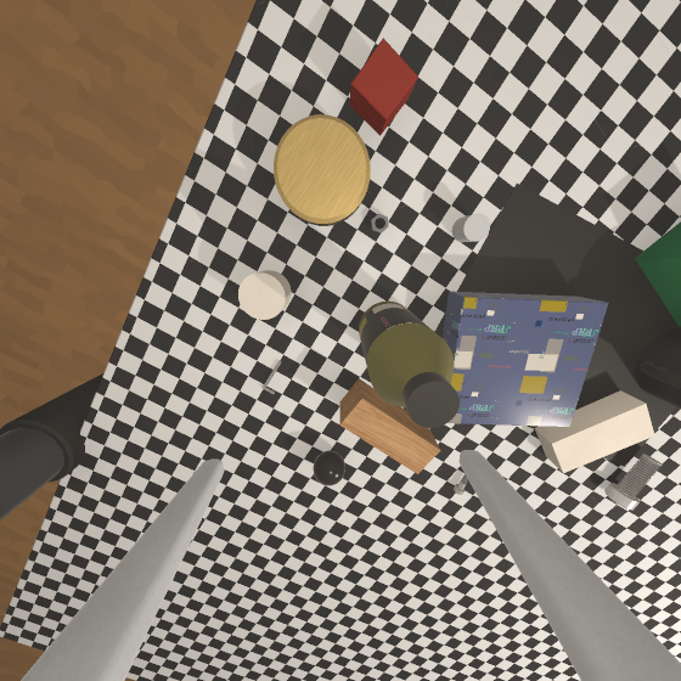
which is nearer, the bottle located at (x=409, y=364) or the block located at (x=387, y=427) the bottle
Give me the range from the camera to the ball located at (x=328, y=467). approx. 34.3 centimetres
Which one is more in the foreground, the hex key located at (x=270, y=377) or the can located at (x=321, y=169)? the can
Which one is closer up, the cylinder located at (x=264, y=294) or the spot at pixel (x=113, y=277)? the cylinder located at (x=264, y=294)
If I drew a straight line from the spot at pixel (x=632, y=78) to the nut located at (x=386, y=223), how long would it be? approx. 25.0 centimetres
